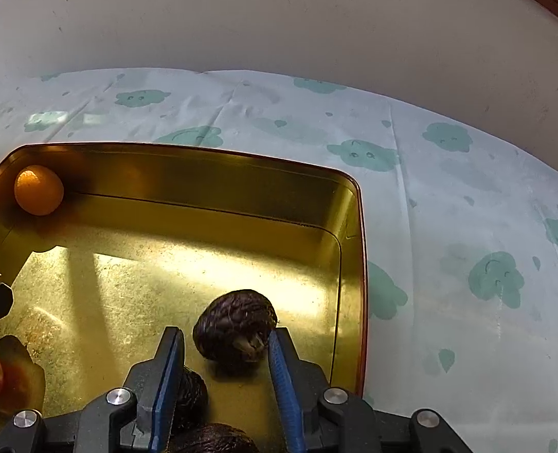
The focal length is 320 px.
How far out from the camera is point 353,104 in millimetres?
322

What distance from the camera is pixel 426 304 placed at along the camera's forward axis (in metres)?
0.173

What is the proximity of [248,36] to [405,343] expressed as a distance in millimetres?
465

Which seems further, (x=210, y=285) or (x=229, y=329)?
(x=210, y=285)

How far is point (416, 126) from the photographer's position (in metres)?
0.310

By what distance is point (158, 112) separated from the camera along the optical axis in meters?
0.289

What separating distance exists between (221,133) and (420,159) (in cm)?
18.2

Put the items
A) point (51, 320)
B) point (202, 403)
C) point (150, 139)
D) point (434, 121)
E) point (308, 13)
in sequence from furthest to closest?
point (308, 13), point (434, 121), point (150, 139), point (51, 320), point (202, 403)

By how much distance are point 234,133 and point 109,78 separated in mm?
233

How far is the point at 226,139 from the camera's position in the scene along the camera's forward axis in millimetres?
259

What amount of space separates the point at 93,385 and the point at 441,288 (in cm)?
20.7

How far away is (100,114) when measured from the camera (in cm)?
28.7

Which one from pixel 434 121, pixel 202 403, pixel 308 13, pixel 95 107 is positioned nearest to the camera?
pixel 202 403

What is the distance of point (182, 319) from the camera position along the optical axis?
0.499ft

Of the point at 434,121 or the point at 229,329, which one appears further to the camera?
the point at 434,121

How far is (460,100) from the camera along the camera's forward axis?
0.419 meters

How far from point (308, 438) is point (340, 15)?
0.486m

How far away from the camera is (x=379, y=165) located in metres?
0.256

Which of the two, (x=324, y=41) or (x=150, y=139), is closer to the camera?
(x=150, y=139)

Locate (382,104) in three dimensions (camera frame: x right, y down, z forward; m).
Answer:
(0.122, -0.139, 0.330)

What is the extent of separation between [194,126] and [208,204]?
110 mm

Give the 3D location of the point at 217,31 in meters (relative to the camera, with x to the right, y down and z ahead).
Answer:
(-0.083, -0.314, 0.431)

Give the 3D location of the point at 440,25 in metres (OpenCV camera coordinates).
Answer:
(0.247, -0.291, 0.349)
